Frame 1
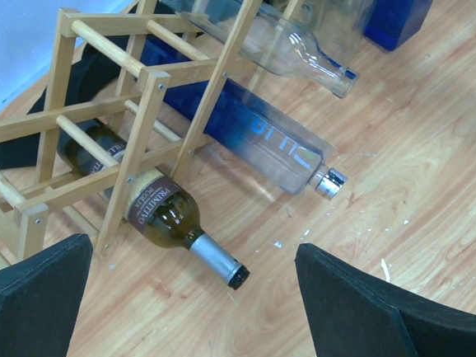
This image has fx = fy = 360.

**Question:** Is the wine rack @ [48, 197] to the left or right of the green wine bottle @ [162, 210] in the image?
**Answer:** Left.

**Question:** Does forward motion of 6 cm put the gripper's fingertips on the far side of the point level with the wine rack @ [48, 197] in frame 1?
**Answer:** No.

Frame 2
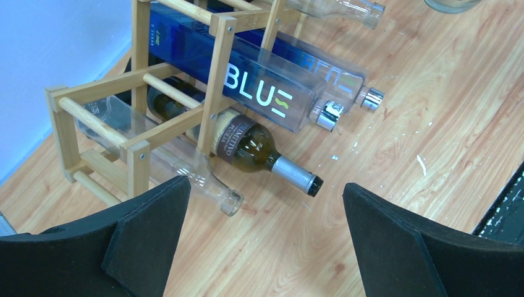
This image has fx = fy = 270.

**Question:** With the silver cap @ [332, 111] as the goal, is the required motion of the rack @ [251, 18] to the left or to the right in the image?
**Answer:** Right.

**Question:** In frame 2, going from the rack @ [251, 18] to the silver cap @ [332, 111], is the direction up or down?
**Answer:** Down.

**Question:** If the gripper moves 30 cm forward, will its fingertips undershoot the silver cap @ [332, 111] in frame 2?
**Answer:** No.

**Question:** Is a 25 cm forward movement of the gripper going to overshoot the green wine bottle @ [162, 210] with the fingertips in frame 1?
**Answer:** Yes.

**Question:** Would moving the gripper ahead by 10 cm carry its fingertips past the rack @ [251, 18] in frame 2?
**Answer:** No.

